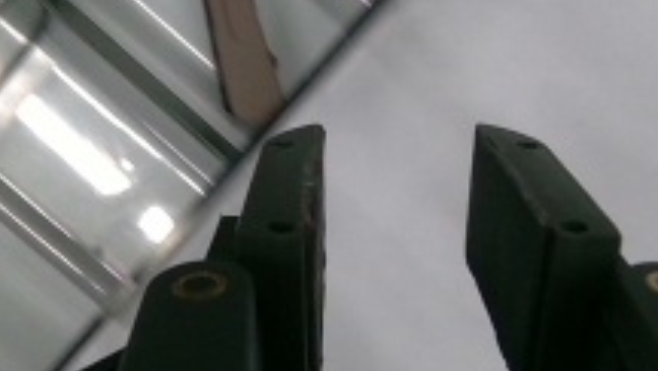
### How far away from the viewer does the box at pixel [7, 68] sit?
6.6 inches

### From where this photo was taken, how far away is the spot at [74, 114]?
6.6 inches

### Quick one: depth of the spot at [153, 95]?
6.6 inches

### Range to the spot at [132, 287]?
6.9 inches

